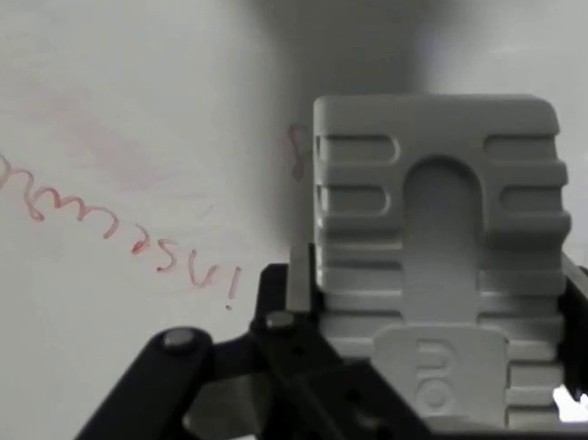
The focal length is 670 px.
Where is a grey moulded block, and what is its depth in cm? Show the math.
Position in the image: (444, 222)
Endpoints: (315, 261), (561, 261)
Size in pixels = 561 - 315 = 246 px
Actual size ≈ 5.4 cm
Depth = focal length * actual size / size in pixels = 670 * 5.4 / 246 = 14.7 cm
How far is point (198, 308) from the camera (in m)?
0.296
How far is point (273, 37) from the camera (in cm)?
25.0
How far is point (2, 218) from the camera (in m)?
0.292
